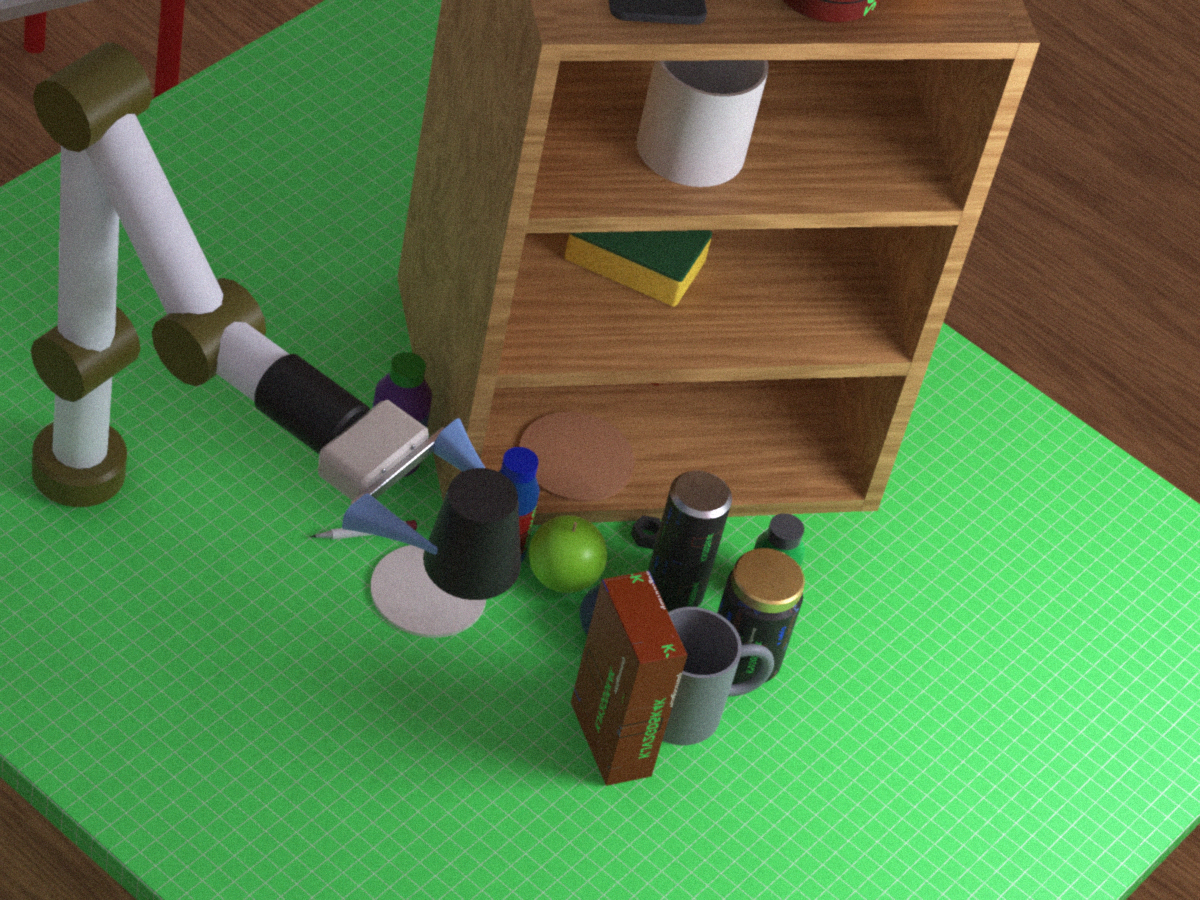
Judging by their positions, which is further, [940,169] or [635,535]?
[635,535]

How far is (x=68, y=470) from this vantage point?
2.653m

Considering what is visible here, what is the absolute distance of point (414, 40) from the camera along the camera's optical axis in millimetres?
3146

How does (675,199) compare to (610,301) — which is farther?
(610,301)

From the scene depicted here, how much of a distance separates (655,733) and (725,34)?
571 millimetres

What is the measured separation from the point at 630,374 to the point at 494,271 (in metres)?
0.175

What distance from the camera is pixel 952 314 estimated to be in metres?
4.113

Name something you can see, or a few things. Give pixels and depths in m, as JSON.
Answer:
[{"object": "box", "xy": [628, 677], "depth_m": 2.475}, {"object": "can", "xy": [689, 538], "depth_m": 2.624}]

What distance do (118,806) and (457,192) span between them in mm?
585

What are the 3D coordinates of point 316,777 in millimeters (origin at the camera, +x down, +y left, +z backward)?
(264, 229, -2526)

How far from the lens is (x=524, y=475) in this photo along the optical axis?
2.622 metres

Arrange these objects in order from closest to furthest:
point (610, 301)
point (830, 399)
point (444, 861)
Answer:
1. point (444, 861)
2. point (610, 301)
3. point (830, 399)

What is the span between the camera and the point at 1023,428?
2919mm

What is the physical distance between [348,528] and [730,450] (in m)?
0.556

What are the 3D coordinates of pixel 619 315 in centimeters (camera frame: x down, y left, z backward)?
(-11.4, -1.7, -265.4)

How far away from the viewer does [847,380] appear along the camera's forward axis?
2.838 meters

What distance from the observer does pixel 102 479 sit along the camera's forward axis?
2.655m

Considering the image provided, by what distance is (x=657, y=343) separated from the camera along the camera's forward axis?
2639 millimetres
